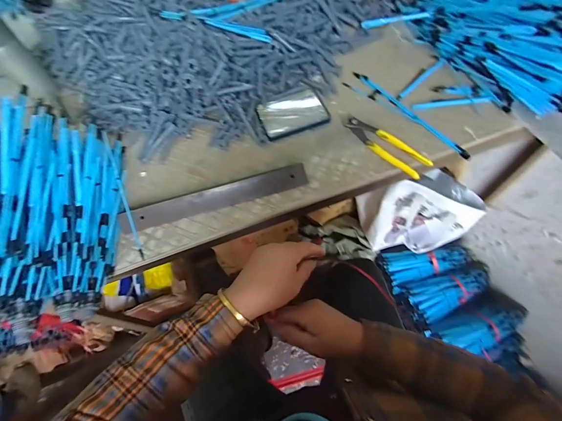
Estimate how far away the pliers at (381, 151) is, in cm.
51.3
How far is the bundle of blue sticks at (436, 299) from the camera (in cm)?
95.4
